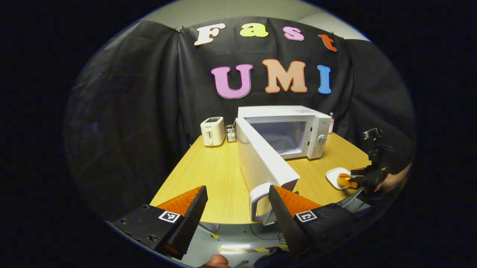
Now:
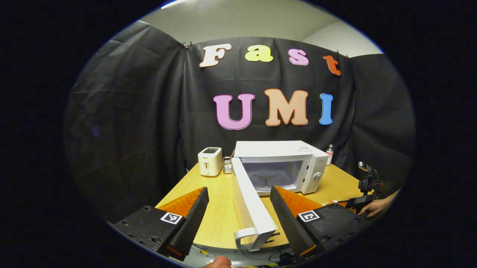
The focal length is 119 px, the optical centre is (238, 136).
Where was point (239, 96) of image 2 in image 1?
[237, 67]
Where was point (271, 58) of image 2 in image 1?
[266, 33]
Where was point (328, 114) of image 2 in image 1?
[327, 84]
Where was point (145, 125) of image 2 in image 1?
[145, 103]
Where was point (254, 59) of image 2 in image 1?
[249, 35]
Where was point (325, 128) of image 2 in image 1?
[324, 97]
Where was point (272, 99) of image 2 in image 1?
[270, 68]
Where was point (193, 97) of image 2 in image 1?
[190, 72]
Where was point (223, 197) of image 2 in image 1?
[230, 164]
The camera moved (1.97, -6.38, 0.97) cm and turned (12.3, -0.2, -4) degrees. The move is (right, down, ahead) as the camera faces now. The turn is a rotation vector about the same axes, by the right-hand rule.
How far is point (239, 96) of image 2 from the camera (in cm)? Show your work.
In image 1: (237, 67)
Lens distortion: too large to triangulate
Depth by eye ≈ 80.0 cm
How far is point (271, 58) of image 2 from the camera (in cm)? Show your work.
In image 1: (266, 33)
Lens distortion: too large to triangulate
Depth by eye ≈ 73.7 cm
